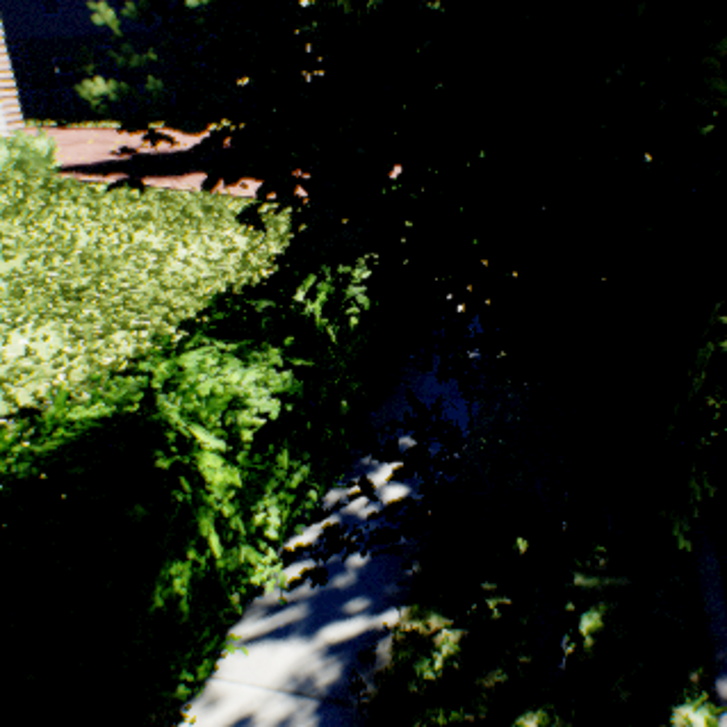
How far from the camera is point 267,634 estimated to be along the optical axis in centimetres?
507

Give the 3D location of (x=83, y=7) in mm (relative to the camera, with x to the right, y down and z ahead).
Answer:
(-13158, -16982, 34466)

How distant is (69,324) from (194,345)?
4793 mm

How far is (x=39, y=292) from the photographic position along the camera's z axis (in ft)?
35.3

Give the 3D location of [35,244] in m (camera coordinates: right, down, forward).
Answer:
(-5.51, -2.07, 12.71)

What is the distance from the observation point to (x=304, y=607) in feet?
17.3

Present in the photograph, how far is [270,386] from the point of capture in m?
5.17

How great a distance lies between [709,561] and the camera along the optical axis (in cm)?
524

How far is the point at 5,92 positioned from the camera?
17.8 metres

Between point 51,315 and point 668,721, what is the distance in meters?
8.62

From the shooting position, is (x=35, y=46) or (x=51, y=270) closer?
(x=51, y=270)

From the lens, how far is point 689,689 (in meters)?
4.30

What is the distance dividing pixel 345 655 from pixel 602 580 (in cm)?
188

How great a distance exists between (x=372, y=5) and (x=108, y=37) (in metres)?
36.3

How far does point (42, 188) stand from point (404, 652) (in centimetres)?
1385

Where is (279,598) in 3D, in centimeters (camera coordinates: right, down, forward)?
(-56, 159, 522)

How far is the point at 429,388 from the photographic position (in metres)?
8.23

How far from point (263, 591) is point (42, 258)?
885 centimetres

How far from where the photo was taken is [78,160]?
20723mm
